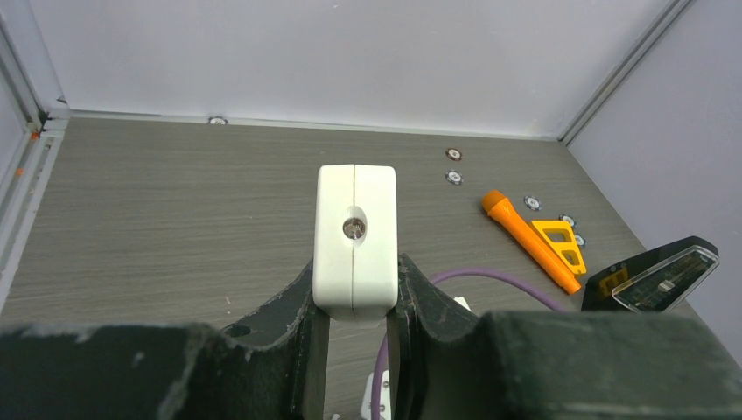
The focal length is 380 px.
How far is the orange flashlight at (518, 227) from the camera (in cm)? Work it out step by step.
Actual size: about 23.2 cm
Edges: (486, 195), (579, 288)
Size in the image = sqrt((579 - 486)^2 + (288 - 195)^2) = 132 px
Distance from the camera = focal length * actual size / size in the image = 380 * 23.2 / 132 = 66.8 cm
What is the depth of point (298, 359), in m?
0.07
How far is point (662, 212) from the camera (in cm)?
82.1
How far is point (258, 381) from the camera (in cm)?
5.0
